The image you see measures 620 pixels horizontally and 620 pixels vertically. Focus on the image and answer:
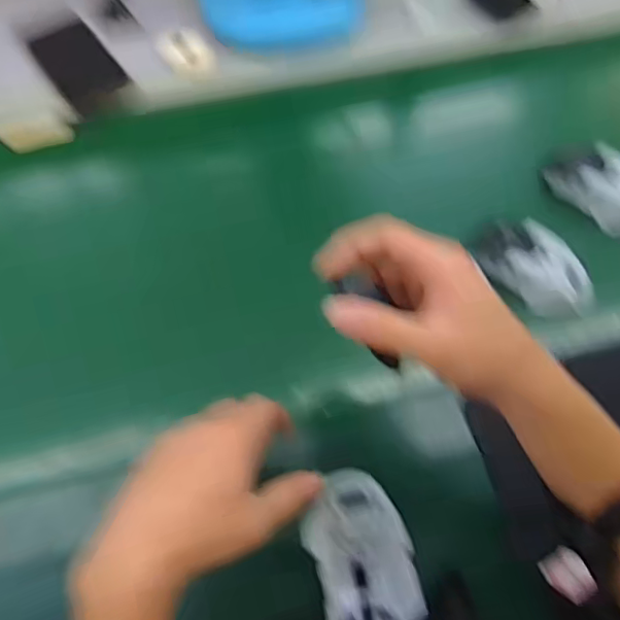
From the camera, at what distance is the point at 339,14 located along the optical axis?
0.738m

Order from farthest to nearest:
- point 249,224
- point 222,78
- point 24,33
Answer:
point 249,224 → point 222,78 → point 24,33

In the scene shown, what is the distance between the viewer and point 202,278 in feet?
2.854

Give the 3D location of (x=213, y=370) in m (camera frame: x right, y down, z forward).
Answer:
(-0.146, 0.091, 0.881)

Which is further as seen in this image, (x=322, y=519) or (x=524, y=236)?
(x=524, y=236)

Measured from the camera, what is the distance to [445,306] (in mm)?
324

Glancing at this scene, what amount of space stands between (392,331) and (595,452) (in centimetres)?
14.5

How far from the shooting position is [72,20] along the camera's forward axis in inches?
27.08

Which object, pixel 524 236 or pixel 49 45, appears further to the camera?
pixel 49 45

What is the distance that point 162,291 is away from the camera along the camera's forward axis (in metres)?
0.858

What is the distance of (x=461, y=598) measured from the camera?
423 mm

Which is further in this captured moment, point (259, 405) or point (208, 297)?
point (208, 297)

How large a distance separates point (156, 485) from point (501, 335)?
0.664 ft

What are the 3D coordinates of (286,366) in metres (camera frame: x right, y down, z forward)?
(-0.036, 0.086, 0.892)

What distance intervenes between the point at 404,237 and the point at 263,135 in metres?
0.551

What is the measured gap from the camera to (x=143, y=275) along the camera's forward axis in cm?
84.6

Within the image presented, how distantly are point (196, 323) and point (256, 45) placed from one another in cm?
39.8

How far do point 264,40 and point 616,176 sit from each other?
0.465 meters

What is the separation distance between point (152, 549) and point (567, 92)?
2.984ft

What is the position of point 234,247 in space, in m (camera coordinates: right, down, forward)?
(-0.114, -0.094, 0.872)

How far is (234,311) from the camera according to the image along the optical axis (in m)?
0.882

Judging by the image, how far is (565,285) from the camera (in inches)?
21.16

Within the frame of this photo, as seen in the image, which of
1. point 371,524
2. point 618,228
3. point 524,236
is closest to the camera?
point 371,524
